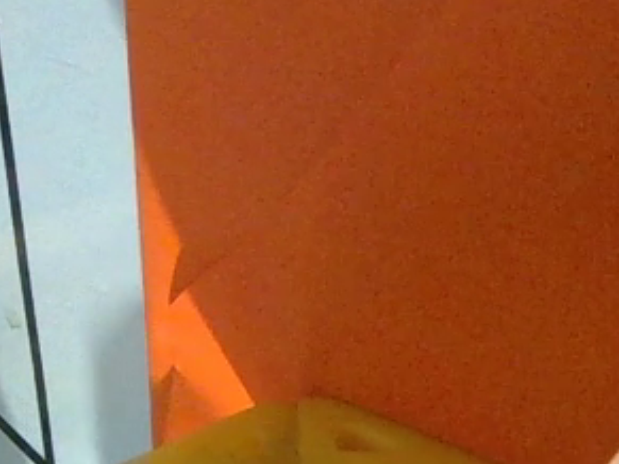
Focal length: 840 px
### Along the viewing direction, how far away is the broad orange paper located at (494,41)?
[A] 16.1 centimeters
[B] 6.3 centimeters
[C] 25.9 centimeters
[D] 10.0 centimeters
[B] 6.3 centimeters

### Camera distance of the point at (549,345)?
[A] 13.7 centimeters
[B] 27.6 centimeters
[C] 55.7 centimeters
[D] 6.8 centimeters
[D] 6.8 centimeters

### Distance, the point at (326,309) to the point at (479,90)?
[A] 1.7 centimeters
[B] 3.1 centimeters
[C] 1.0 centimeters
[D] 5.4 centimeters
[B] 3.1 centimeters

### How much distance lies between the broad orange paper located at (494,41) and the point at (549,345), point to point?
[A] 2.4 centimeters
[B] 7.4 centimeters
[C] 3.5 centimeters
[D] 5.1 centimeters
[A] 2.4 centimeters

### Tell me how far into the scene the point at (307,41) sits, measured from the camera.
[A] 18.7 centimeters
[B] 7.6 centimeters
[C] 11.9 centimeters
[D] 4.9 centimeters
[B] 7.6 centimeters

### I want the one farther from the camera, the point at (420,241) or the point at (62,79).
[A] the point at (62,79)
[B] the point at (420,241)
[A] the point at (62,79)

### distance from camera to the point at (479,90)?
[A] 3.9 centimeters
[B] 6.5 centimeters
[B] 6.5 centimeters

